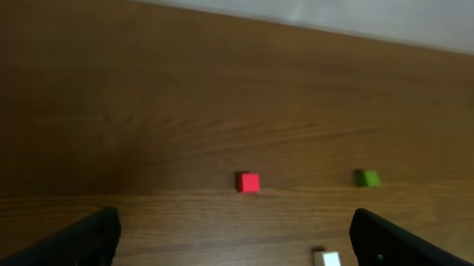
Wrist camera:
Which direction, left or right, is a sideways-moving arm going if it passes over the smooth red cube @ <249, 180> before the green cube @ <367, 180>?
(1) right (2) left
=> (1) right
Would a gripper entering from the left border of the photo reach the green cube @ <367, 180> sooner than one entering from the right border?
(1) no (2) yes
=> (1) no
